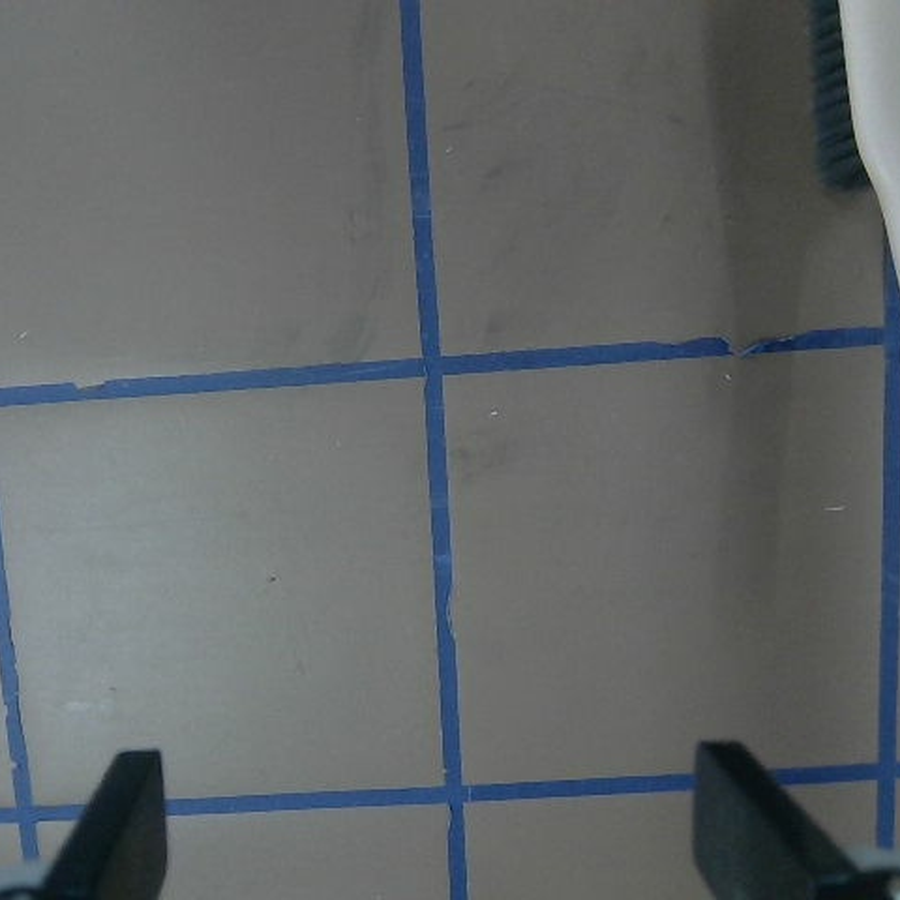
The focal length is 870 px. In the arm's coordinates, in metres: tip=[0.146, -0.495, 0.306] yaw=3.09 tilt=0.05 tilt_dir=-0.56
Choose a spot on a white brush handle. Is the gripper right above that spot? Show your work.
White brush handle: at (891, 36)
Spot straight below the gripper: (409, 518)
Error right in the image ≈ 0.213 m
Error up in the image ≈ 0.219 m
Image right, in the arm's axes = (cos(yaw), sin(yaw)) = (cos(3.09), sin(3.09)) = (-0.999, 0.052)
Image up, in the arm's axes = (-sin(yaw), cos(yaw)) = (-0.052, -0.999)
Move = error right * image right + error up * image up = 0.213 * (-0.999, 0.052) + 0.219 * (-0.052, -0.999) = (-0.224, -0.208) m
Goal = tip + move = (0.146, -0.495) + (-0.224, -0.208) = (-0.078, -0.703) m
Length of the move = sqrt((-0.224)^2 + (-0.208)^2) = 0.306 m
Lined up (within 0.02 m)? 0.306 >= 0.02, so no
